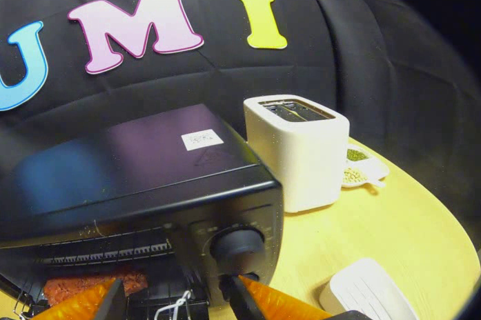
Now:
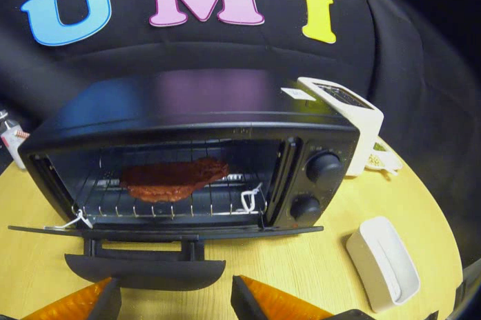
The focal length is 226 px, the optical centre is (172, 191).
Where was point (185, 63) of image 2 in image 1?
[132, 109]
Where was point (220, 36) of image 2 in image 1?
[161, 70]
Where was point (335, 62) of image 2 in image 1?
[292, 68]
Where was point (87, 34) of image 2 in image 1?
[29, 94]
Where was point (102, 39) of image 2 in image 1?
[46, 97]
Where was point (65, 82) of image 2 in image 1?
[20, 148]
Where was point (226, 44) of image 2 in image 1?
[169, 78]
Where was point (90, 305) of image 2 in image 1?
on the gripper
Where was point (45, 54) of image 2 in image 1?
out of view
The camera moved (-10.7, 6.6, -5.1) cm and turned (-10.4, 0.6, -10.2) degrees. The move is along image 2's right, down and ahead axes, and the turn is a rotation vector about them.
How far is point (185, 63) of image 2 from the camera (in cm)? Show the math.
Match in image 1: (132, 109)
Lens distortion: too large to triangulate
Depth ≈ 62.0 cm
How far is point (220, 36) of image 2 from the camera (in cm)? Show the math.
Match in image 1: (161, 70)
Lens distortion: too large to triangulate
Depth ≈ 54.5 cm
